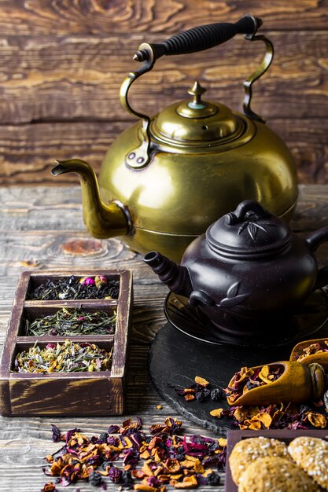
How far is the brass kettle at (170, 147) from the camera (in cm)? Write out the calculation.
Edge pixels: (54, 175), (258, 115)
Physical span ≈ 21.6 cm
Span in pixels = √((258 − 54)² + (175 − 115)²) = 213 px
Focal length ≈ 1150 px
Depth = focal length × physical span / span in pixels = 1150 × 21.6 / 213 = 116.6 cm
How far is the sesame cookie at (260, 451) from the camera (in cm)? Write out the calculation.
Edge pixels: (230, 473), (286, 445)
Physical span ≈ 4.8 cm
Span in pixels = √((286 − 230)² + (473 − 445)²) = 63 px
Depth = focal length × physical span / span in pixels = 1150 × 4.8 / 63 = 87.6 cm
